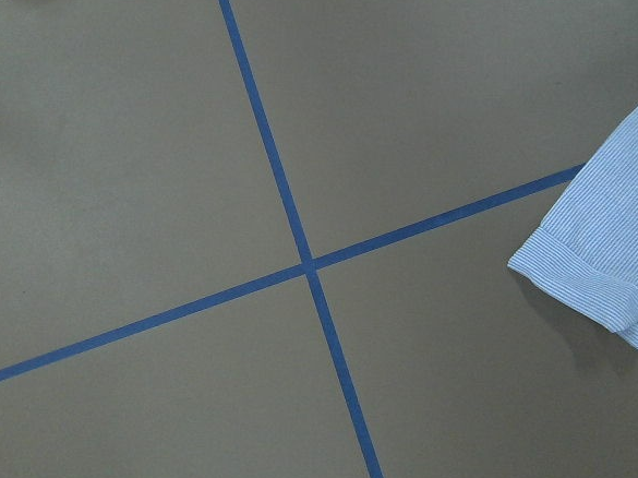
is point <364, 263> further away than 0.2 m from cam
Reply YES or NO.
YES
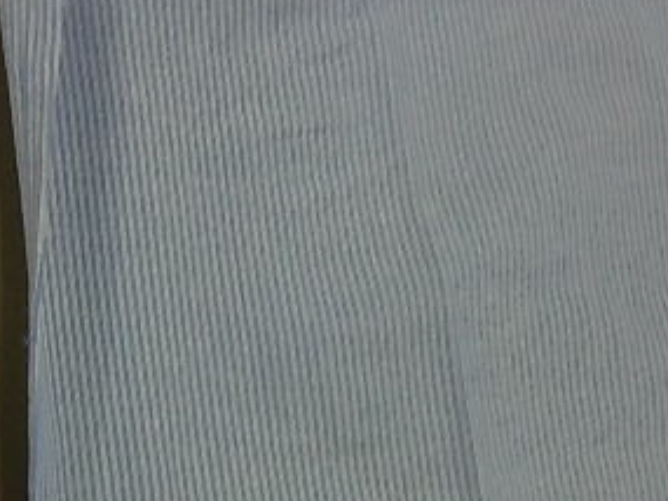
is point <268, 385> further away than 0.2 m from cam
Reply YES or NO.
YES
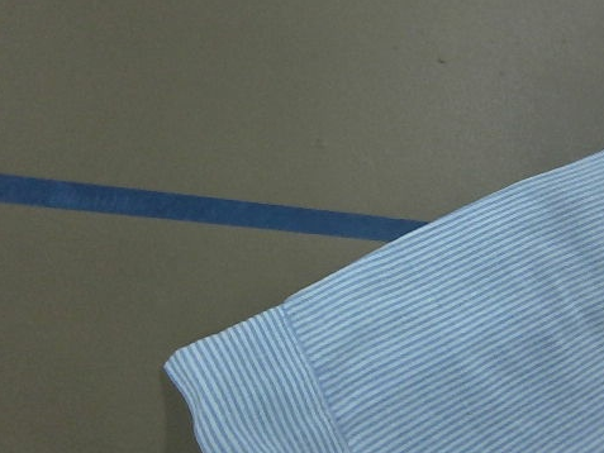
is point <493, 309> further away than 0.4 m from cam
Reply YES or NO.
NO
